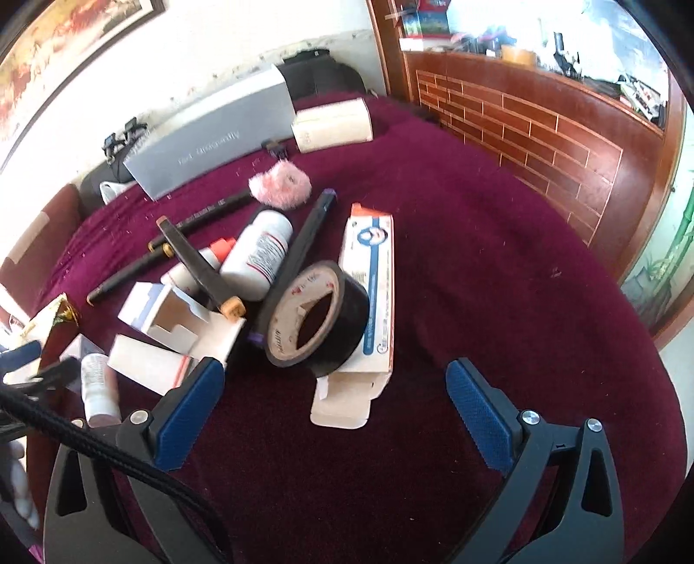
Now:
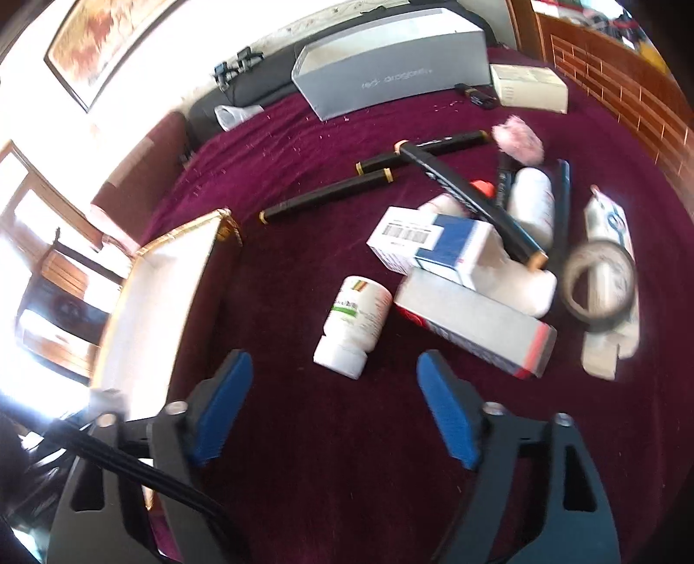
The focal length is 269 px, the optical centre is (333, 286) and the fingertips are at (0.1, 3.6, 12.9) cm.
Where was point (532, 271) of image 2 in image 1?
[233, 320]
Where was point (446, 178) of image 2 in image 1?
[176, 247]
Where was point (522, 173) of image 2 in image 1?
[255, 220]
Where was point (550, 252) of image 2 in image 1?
[265, 295]
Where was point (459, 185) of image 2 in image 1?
[182, 252]
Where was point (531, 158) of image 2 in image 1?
[286, 199]
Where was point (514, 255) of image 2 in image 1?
[216, 308]
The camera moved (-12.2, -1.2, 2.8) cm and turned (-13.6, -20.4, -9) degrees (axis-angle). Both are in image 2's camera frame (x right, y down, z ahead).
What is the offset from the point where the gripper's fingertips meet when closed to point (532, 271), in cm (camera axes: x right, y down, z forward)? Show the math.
In image 1: (233, 320)
Lens distortion: too large to triangulate
Estimated depth: about 12.4 cm
Right of the camera: about 11.5 cm
Down from the camera: about -0.8 cm
Offset = (right, down, depth) - fingertips = (11.5, -0.8, 12.4) - (0.1, 3.6, 12.9) = (11.4, -4.4, -0.5) cm
Between the fingers? no
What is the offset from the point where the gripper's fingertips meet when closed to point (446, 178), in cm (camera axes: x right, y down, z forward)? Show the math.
In image 1: (176, 247)
Lens distortion: too large to triangulate
Estimated depth: about 16.4 cm
Right of the camera: about 7.9 cm
Down from the camera: about -7.5 cm
Offset = (right, down, depth) - fingertips = (7.9, -7.5, 16.4) - (0.1, 3.6, 12.9) = (7.8, -11.1, 3.5) cm
Between the fingers? no
